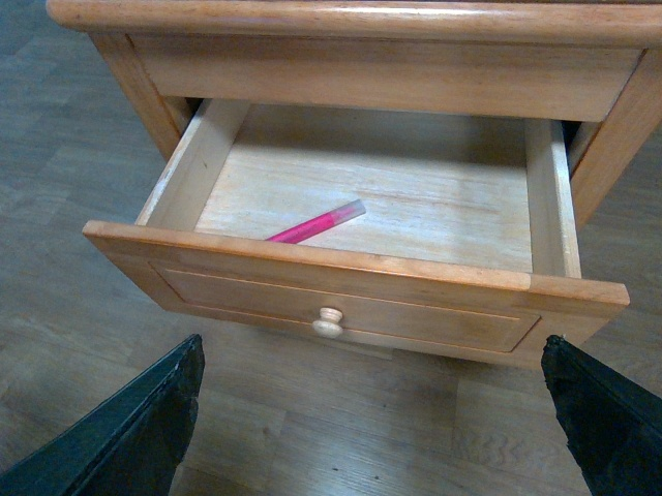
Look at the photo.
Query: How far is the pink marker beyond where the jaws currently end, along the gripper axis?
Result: 30.4 centimeters.
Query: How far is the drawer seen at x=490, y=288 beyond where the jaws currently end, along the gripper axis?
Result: 13.1 centimeters.
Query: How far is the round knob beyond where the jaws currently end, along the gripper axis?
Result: 16.8 centimeters.
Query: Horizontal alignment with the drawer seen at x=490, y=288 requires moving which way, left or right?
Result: Right.
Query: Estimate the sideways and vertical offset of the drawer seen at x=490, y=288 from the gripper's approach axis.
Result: Right 8.9 centimeters and down 7.5 centimeters.
